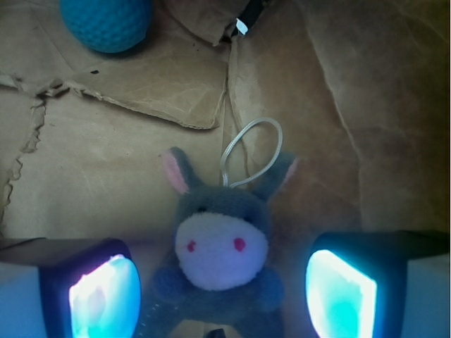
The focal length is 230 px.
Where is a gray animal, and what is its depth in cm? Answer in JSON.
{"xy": [215, 246], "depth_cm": 7.1}
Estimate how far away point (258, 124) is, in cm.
11.7
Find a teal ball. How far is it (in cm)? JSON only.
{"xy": [105, 24], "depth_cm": 9.1}
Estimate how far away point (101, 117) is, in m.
0.105
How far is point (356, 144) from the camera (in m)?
0.074
